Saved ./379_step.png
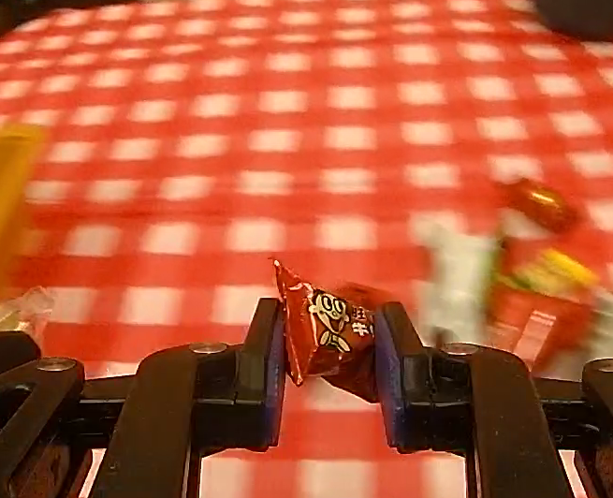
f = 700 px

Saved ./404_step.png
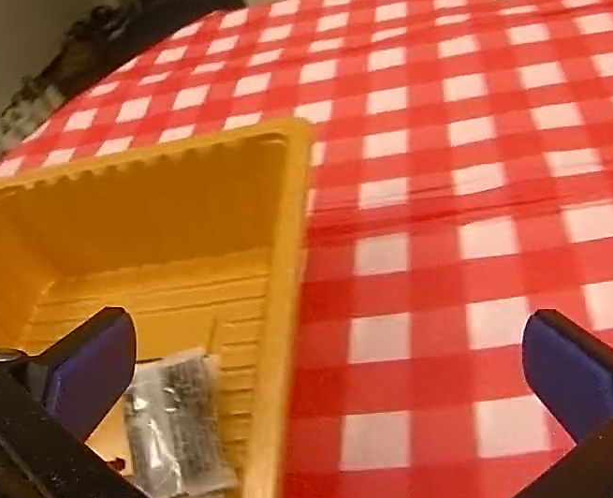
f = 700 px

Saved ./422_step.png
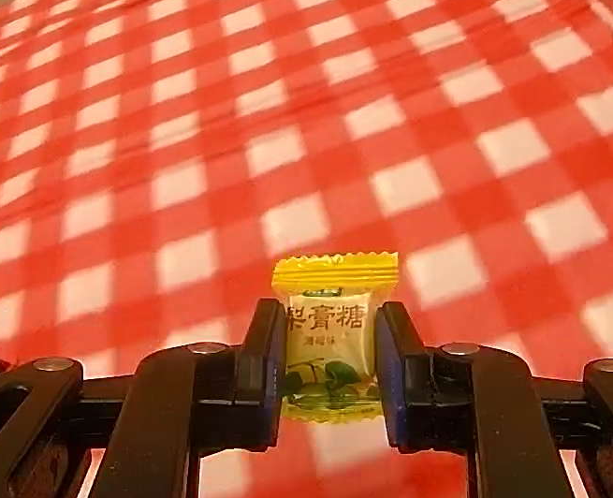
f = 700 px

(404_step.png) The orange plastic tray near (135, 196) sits 385 millimetres from the camera.
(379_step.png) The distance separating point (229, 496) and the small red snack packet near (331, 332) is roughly 197 millimetres.
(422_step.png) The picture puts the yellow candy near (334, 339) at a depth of 141 millimetres.
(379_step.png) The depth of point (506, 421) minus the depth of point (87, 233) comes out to -372 millimetres.
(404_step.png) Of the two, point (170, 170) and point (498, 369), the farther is point (170, 170).
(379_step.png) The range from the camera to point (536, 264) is 374 millimetres.
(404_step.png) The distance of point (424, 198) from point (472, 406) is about 142 millimetres.
